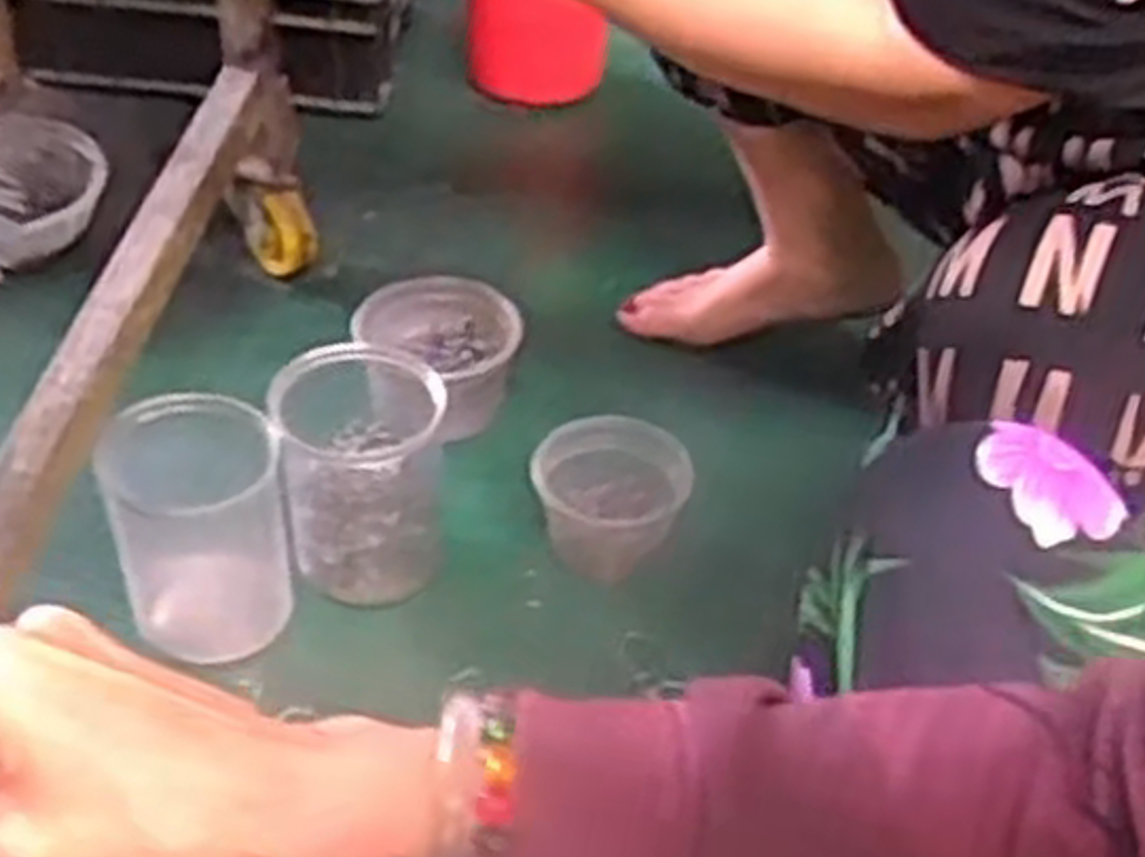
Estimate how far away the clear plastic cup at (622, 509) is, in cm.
103.6
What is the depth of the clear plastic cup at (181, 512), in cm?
94.4
